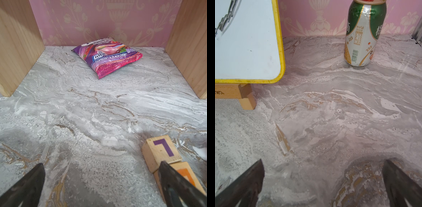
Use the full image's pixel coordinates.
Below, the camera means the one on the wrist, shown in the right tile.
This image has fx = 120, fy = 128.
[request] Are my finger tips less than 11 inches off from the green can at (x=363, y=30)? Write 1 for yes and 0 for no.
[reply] 1
